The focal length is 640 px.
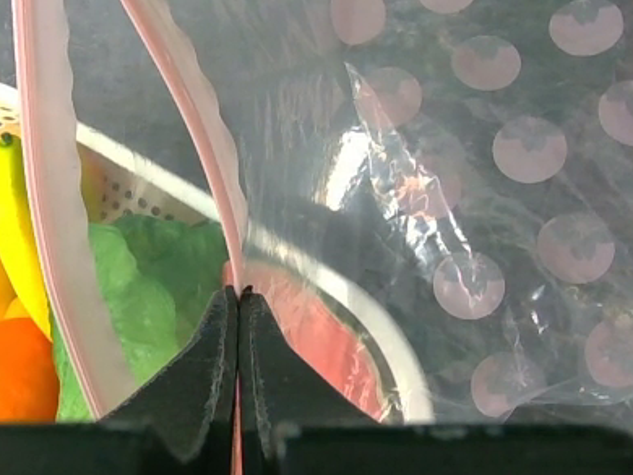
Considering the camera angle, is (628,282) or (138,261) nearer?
(138,261)

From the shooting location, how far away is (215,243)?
0.902 ft

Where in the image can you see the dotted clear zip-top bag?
(544, 120)

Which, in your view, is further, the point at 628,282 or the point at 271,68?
the point at 271,68

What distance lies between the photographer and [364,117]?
0.354m

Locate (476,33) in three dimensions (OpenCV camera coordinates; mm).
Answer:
(82, -105, 332)

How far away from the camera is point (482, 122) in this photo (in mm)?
332

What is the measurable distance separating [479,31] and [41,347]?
0.938 ft

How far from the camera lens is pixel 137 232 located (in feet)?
0.838

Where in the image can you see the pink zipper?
(41,72)

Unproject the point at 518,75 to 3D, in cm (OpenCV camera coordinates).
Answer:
(10.0, -8.1, 32.6)

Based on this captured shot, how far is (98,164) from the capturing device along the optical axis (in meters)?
0.311

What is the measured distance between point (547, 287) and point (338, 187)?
0.120 meters

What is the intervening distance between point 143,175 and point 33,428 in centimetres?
27.7

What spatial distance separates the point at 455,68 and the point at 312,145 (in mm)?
89

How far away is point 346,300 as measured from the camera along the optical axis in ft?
0.868

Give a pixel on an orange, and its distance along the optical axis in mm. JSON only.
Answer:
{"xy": [0, 372], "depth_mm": 327}

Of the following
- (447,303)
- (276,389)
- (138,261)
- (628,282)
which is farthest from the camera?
(447,303)

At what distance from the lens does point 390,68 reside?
0.348 metres

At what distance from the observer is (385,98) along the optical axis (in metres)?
0.349
